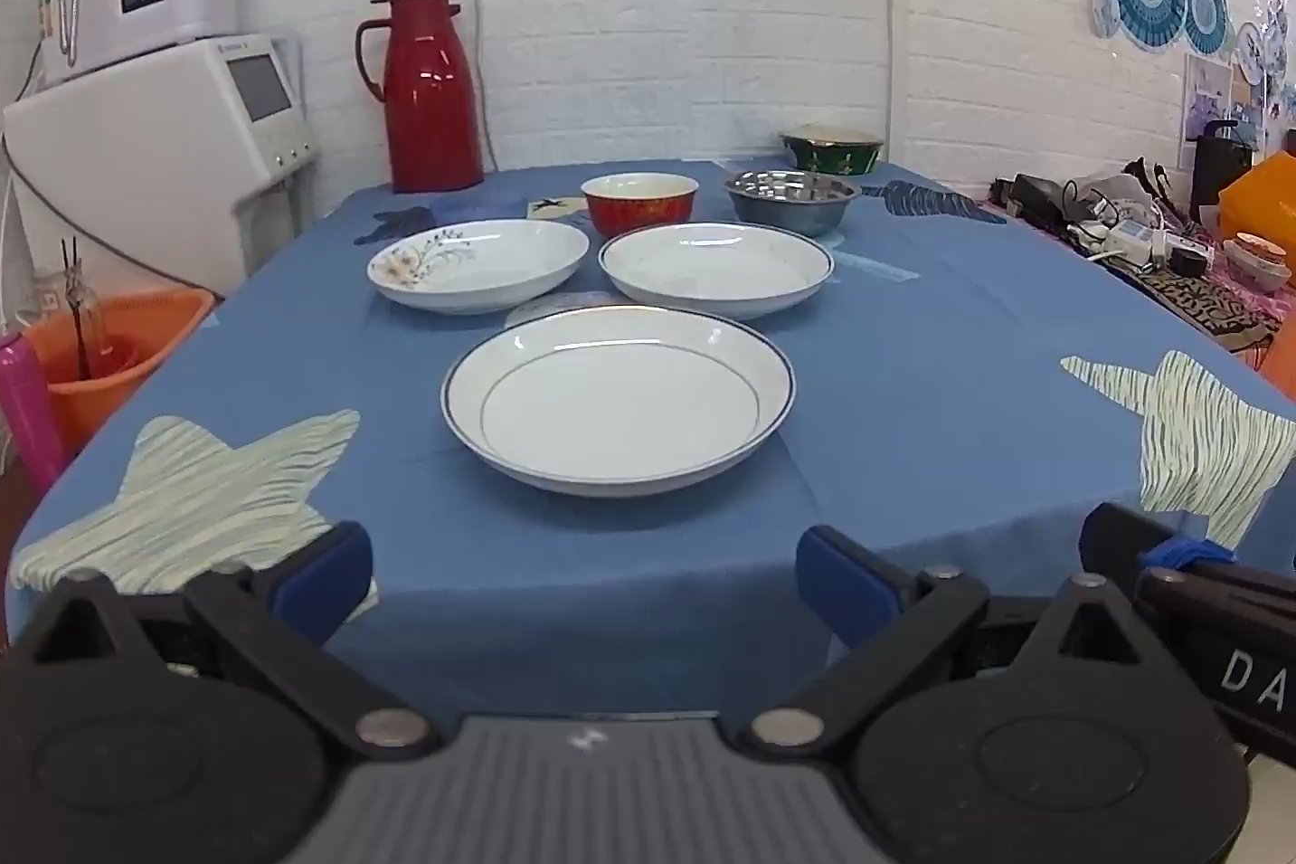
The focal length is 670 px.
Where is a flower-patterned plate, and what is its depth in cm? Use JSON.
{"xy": [477, 263], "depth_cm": 58.2}
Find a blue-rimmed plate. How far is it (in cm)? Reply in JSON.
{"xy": [618, 399], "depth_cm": 35.8}
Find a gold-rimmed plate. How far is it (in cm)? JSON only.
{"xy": [715, 268], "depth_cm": 53.3}
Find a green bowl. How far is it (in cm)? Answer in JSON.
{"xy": [833, 149], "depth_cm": 89.1}
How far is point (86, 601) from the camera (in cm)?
7.0
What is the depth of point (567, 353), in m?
0.399
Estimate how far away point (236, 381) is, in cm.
41.8
